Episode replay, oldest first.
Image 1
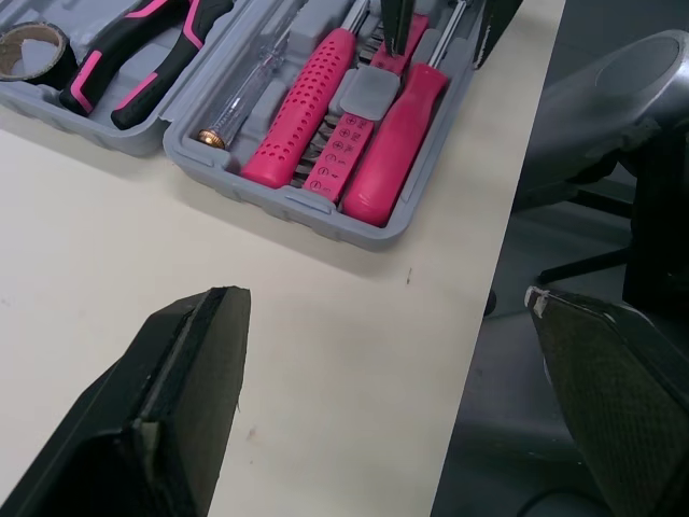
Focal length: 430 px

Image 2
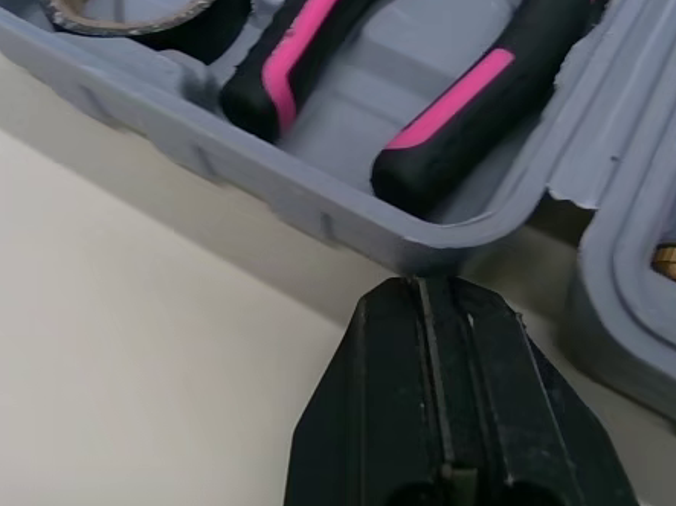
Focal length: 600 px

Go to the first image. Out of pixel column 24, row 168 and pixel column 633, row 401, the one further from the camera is pixel column 24, row 168.
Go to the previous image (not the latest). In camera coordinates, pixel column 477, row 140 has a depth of 219 millimetres.
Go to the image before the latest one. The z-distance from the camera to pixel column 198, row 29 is 219 millimetres.
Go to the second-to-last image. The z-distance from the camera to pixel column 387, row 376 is 174 millimetres.
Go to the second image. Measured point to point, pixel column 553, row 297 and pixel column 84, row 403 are 78 millimetres apart.
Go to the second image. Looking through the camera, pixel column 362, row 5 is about 114 millimetres away.
